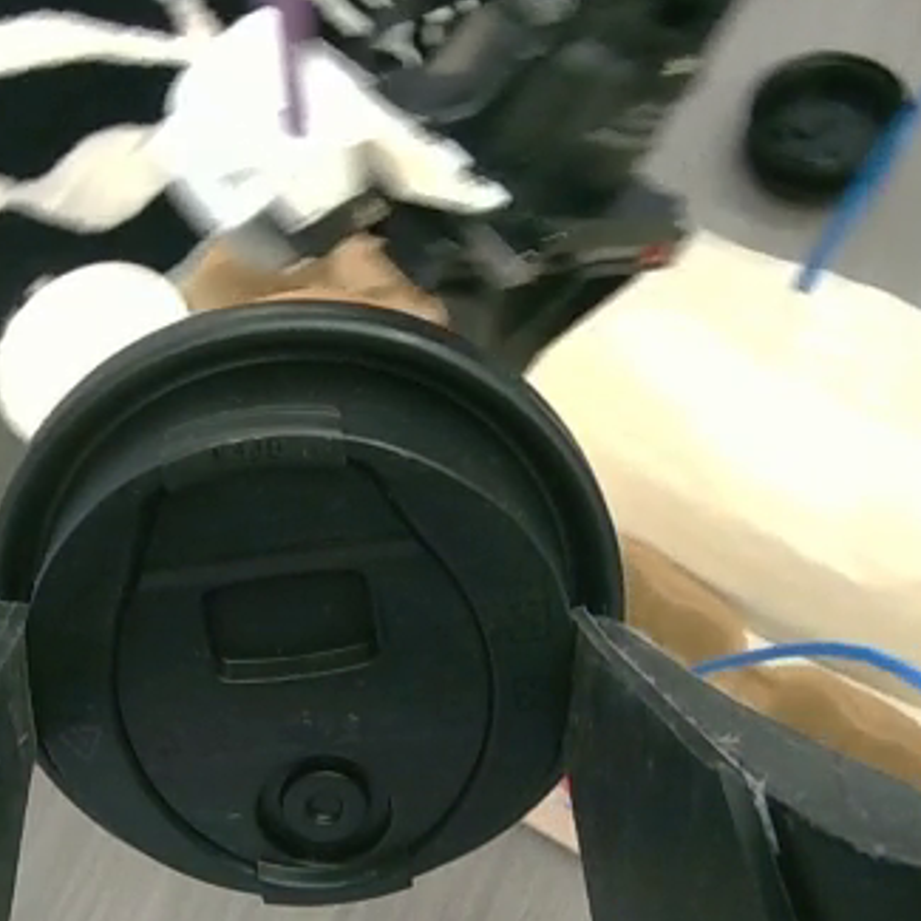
Would you mind estimating how wide the round black plastic lid at (x=301, y=539) is? (in cm) Just the number.
7.4

